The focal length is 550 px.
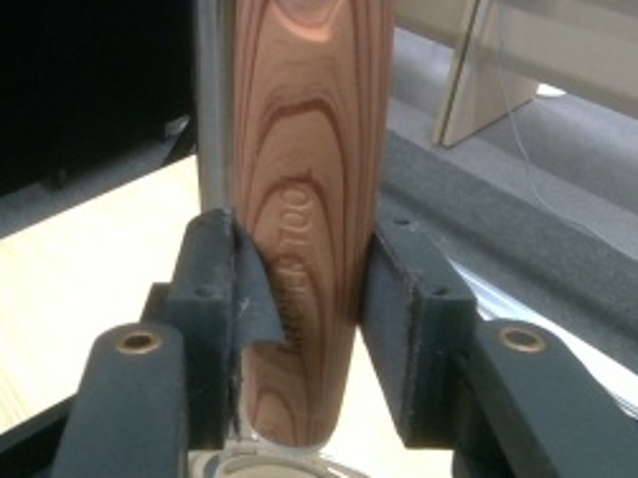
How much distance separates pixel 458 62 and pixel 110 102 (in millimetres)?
1086

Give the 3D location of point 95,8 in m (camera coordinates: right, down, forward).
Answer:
(-0.482, -0.498, 1.123)

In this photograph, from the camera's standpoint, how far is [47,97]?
1153 mm

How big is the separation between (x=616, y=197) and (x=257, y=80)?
2027mm

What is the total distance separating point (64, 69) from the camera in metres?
1.15

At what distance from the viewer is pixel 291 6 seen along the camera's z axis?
7.5cm

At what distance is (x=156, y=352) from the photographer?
0.07 metres

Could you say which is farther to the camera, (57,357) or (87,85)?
(87,85)

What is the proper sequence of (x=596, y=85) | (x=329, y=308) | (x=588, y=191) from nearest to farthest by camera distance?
(x=329, y=308)
(x=596, y=85)
(x=588, y=191)

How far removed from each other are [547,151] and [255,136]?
2129 mm

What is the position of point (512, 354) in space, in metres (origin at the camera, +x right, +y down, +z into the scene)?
(0.023, 0.014, 0.071)

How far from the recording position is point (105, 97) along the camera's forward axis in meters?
1.26

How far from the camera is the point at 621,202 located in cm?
185.9

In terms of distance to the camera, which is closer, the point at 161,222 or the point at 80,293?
the point at 80,293

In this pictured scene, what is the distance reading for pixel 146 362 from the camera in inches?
2.48

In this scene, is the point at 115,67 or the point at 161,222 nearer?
the point at 161,222

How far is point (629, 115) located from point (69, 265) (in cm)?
152.5

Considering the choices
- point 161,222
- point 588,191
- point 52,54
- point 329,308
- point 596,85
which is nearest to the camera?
point 329,308

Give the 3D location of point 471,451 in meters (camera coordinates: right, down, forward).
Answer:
(0.019, 0.028, 0.076)

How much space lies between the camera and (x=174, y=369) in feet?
0.20

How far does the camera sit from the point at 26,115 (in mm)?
1142

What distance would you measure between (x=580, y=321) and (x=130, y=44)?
4.245 ft
